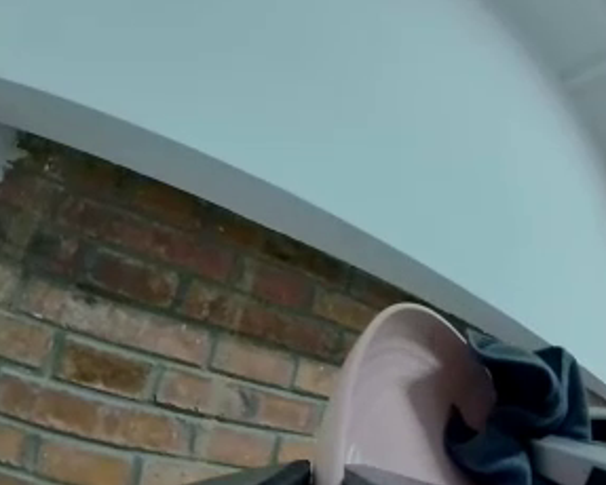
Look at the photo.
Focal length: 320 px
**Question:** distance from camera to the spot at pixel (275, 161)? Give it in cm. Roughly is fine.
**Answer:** about 32cm

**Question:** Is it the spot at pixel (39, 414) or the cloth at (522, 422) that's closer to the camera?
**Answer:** the cloth at (522, 422)

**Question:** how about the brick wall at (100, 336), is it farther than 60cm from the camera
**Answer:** no

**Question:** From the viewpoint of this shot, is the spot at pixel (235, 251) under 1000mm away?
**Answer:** yes

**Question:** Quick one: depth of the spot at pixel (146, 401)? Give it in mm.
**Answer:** about 322mm

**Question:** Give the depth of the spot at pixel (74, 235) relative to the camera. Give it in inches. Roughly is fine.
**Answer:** about 14in

